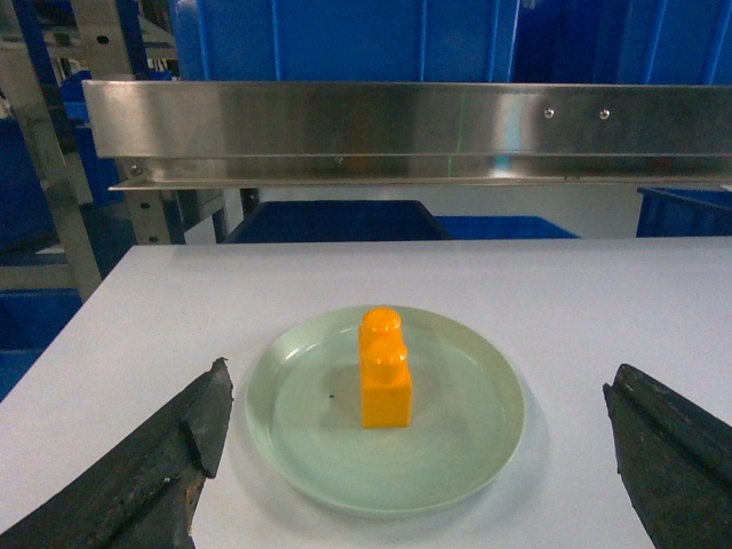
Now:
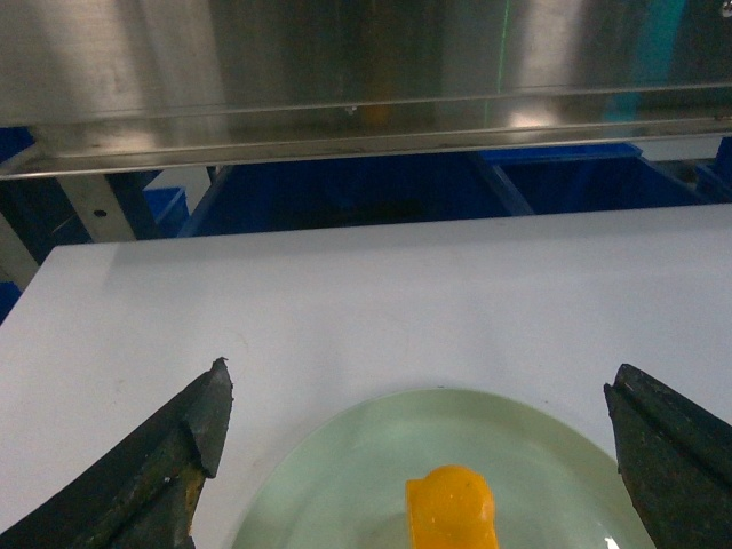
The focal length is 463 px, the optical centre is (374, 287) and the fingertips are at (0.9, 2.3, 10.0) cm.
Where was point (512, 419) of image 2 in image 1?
[429, 322]
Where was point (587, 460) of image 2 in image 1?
[472, 342]
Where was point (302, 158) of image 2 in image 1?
[308, 186]
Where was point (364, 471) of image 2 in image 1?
[338, 344]
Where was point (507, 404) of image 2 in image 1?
[426, 314]
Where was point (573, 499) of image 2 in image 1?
[462, 363]
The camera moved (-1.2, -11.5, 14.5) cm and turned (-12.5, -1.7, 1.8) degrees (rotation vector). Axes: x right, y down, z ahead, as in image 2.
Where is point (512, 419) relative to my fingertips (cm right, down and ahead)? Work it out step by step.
In image 1: (429, 322)
Lens distortion: small
With the camera's turn undone = (429, 322) rotated by (12.5, 1.7, -1.8) degrees = (443, 218)
Shift in y = 218 - 419 = -201 px
Pixels from centre = 218 - 287 = -69 px
Depth = (focal length * move down - pixels from centre * move ahead) / shift = (463 * (-11.5) - (-69) * 14.5) / (-201) = (-5324.5 - (-1000.5)) / (-201) = -4324 / (-201) = 21.5 cm
Right of the camera = (x - centre x) * depth / focal length = (512 - 374) * 21.5 / 463 = 6.4 cm
Down from the camera = (y - centre y) * depth / focal length = (419 - 287) * 21.5 / 463 = 6.1 cm
Offset = (right, down, depth) - fingertips = (6.4, 6.1, 21.5) - (0.9, 2.3, 10.0) = (5.5, 3.8, 11.5) cm
Between the fingers? no
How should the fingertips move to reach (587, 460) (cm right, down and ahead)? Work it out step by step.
In image 1: (472, 342)
Lens distortion: small
With the camera's turn undone = (472, 342) rotated by (12.5, 1.7, -1.8) degrees = (486, 237)
Shift in y = 237 - 460 = -223 px
Pixels from centre = 237 - 287 = -50 px
Depth = (focal length * move down - pixels from centre * move ahead) / shift = (463 * (-11.5) - (-50) * 14.5) / (-223) = (-5324.5 - (-725)) / (-223) = -4599.5 / (-223) = 20.6 cm
Right of the camera: about 9.6 cm
Down from the camera: about 7.8 cm
Offset = (right, down, depth) - fingertips = (9.6, 7.8, 20.6) - (0.9, 2.3, 10.0) = (8.7, 5.5, 10.6) cm
Between the fingers? no
